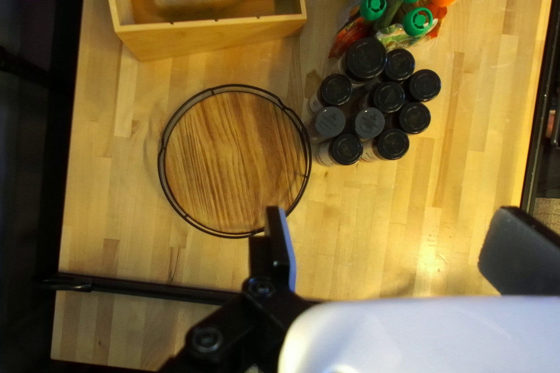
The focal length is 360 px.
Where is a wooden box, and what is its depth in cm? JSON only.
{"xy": [164, 32], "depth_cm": 50.6}
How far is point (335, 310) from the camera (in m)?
0.078
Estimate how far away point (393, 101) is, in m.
0.495
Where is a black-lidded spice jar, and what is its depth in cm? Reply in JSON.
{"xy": [341, 149], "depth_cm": 50.0}
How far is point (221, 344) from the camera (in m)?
0.093
